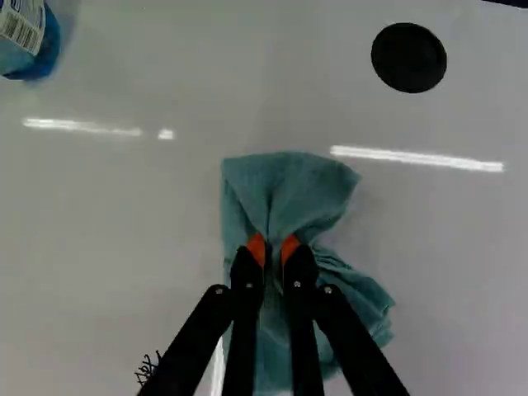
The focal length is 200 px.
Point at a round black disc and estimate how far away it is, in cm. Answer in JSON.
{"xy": [407, 57], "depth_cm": 22.5}
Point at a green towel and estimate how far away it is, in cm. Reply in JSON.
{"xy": [289, 186], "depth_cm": 17.8}
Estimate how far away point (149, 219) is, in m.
0.216
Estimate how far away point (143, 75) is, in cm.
22.8
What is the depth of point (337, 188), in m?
0.182
